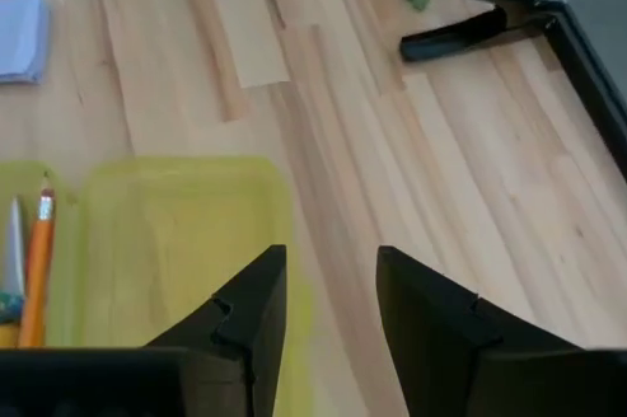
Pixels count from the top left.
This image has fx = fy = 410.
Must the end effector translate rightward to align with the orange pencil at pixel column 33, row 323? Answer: Nope
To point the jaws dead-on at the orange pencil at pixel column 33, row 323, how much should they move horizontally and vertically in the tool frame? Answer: Left: 18.1 centimeters, down: 11.9 centimeters
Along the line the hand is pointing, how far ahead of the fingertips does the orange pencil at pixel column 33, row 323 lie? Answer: 12.1 centimeters
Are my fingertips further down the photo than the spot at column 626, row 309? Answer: Nope
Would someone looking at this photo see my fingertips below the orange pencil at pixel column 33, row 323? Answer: Nope
